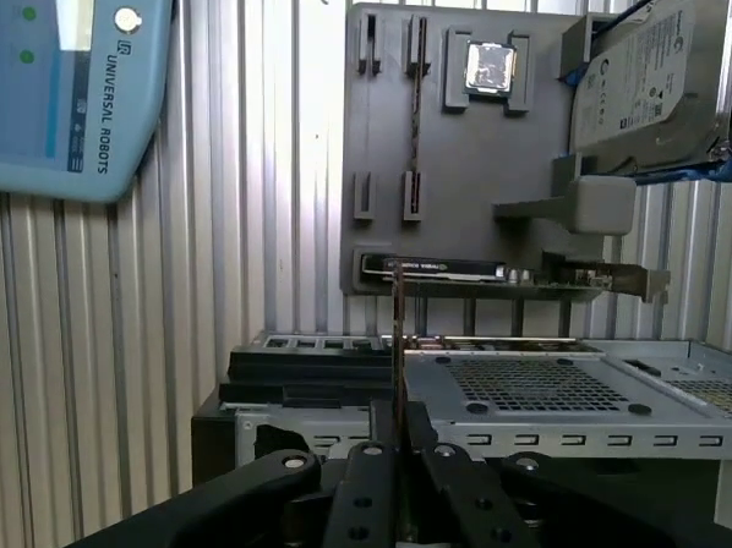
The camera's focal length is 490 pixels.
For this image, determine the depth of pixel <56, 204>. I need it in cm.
36.7 cm
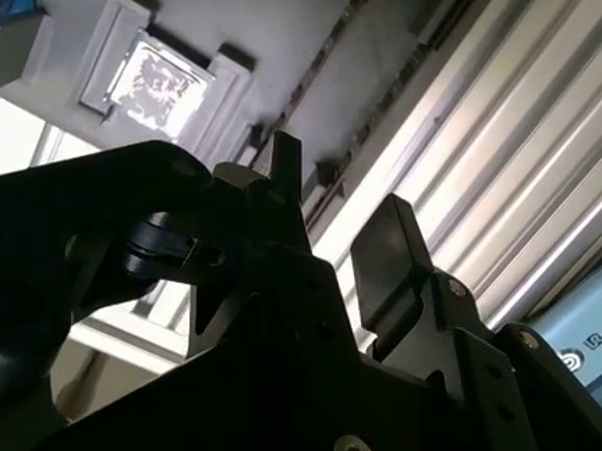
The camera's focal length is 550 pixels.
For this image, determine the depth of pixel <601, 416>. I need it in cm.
9.3 cm
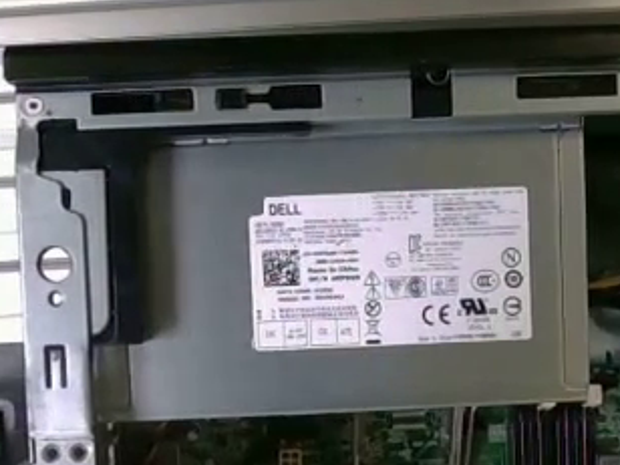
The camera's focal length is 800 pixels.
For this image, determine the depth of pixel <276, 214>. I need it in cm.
22.3 cm
